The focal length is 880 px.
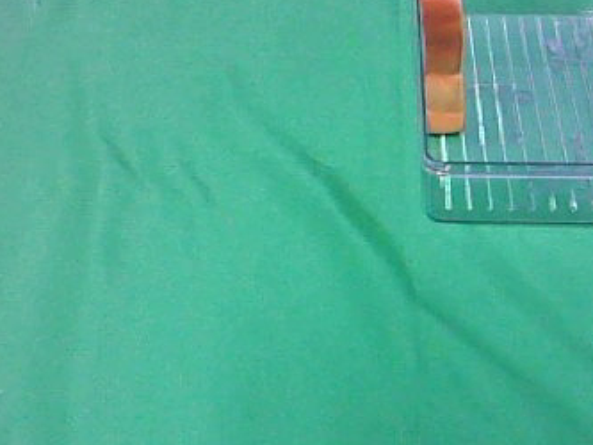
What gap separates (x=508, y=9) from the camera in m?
0.559

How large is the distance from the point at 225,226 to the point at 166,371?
0.086m

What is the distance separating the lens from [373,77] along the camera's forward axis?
524 mm

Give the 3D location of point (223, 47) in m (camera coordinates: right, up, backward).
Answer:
(-0.045, 0.109, -0.544)

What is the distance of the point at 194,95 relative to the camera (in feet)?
1.702

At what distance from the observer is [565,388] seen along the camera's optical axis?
1.286 feet

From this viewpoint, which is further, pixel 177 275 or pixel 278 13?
pixel 278 13

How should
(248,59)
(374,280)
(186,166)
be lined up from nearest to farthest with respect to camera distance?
(374,280) < (186,166) < (248,59)

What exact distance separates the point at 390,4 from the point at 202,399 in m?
0.298

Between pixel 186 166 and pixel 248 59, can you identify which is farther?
pixel 248 59

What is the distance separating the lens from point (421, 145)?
0.486m

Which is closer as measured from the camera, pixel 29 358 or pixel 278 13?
pixel 29 358

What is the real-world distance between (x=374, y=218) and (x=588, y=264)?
0.109 meters

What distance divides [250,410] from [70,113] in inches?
8.63

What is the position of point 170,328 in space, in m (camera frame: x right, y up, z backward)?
(-0.059, -0.050, -0.418)

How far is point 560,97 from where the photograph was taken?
20.08 inches

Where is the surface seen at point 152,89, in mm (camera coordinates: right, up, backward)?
(-85, 78, -522)

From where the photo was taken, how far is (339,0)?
1.871 feet

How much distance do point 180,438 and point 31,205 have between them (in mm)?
160

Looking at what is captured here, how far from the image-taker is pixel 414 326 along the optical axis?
41.4cm

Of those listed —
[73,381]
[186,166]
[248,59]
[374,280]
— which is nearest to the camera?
[73,381]

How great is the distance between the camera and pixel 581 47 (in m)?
0.536

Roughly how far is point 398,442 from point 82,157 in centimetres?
23.5
